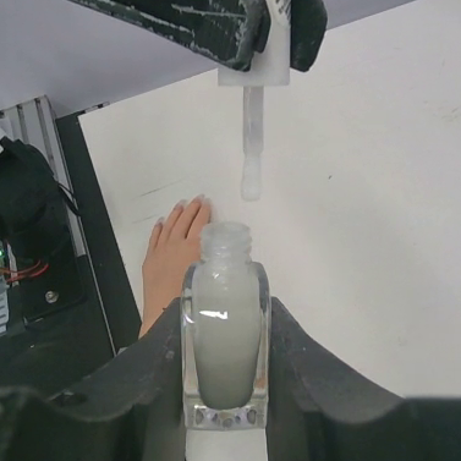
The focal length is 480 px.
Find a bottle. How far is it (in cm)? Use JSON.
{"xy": [225, 297], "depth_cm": 11.0}
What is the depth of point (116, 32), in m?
0.74
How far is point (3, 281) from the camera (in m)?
0.56
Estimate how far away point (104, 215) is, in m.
0.61
